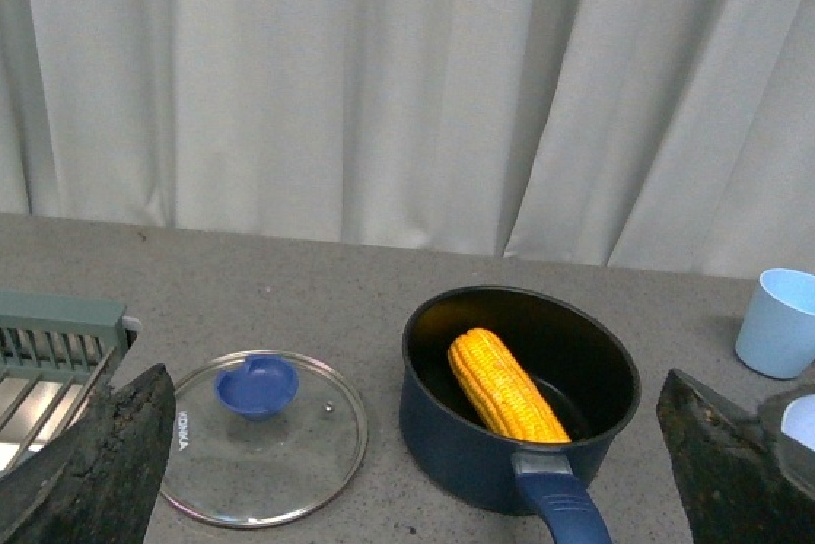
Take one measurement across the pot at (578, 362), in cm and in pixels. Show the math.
True span: about 13.4 cm
Edge pixels: (412, 454), (605, 453)
Span in pixels = sqrt((605 - 412)^2 + (454 - 453)^2) = 193 px
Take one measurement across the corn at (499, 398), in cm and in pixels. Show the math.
True span: about 4.7 cm
Edge pixels: (478, 413), (530, 378)
Span in pixels = sqrt((530 - 478)^2 + (413 - 378)^2) = 63 px
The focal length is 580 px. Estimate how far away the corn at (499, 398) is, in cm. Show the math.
Distance = focal length * true span / span in pixels = 580 * 4.7 / 63 = 43.3 cm
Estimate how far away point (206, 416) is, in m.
0.47
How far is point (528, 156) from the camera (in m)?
0.64
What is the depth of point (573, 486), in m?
0.33
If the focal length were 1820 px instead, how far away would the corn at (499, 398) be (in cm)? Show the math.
Distance = focal length * true span / span in pixels = 1820 * 4.7 / 63 = 135.8 cm
